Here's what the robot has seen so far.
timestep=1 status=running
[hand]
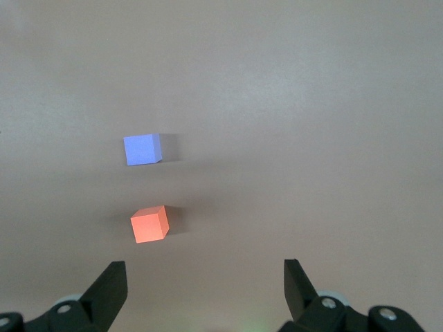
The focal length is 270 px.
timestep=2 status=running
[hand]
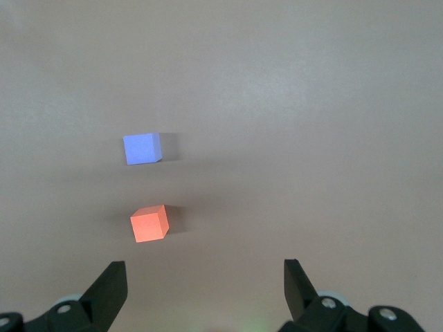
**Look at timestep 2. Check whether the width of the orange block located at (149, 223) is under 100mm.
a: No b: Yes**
b

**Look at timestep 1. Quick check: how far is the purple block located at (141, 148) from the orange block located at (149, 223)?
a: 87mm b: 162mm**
b

